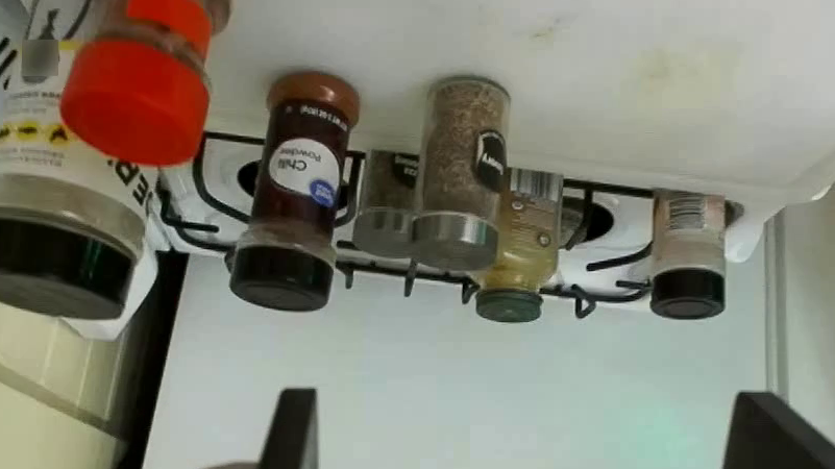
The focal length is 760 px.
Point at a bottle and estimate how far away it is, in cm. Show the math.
Location: (292, 198)
Edges: (274, 308), (313, 69)
Size in the image = √((313 - 274)² + (308 - 69)²) = 242 px
True size ≈ 12.1 cm
Distance from the camera = focal length × true size / size in the image = 760 × 12.1 / 242 = 38.0 cm
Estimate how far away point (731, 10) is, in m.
0.312
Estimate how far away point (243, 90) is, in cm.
40.4
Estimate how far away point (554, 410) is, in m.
0.794
